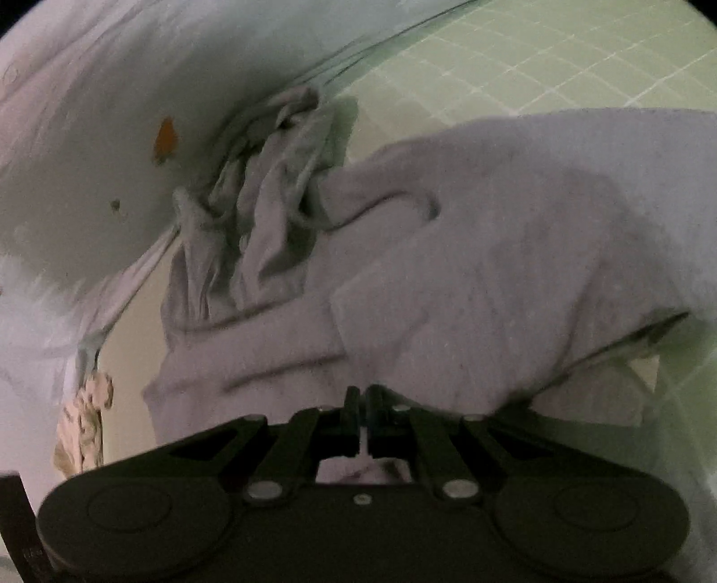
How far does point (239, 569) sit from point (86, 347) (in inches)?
27.92

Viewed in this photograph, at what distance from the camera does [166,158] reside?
0.993ft

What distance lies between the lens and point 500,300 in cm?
13.3

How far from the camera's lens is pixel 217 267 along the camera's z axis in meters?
0.252

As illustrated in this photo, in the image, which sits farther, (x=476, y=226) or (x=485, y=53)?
(x=485, y=53)

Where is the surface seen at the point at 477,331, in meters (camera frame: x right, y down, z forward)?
(0.048, 0.008, 0.134)

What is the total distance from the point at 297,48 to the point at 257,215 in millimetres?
194

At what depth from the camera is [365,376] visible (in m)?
0.152

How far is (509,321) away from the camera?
0.421ft

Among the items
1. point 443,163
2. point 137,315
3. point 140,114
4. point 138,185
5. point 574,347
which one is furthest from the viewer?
point 137,315

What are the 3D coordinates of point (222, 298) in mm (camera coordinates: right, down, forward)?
(-108, -10, 240)

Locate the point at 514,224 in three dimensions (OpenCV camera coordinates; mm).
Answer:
(70, -41, 141)

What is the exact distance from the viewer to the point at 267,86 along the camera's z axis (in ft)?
0.930

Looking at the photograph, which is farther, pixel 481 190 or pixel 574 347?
pixel 481 190

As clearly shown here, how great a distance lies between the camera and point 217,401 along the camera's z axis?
21.2 centimetres

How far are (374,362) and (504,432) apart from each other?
0.082 metres

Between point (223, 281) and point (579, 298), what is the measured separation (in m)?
0.242

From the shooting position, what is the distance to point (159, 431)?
0.267 m

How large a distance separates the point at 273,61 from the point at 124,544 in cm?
37.0

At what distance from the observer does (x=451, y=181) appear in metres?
0.177

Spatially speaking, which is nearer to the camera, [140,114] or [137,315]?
[140,114]

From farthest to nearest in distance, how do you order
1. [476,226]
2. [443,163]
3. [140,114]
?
[140,114] > [443,163] > [476,226]

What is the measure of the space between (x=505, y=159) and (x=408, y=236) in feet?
0.238
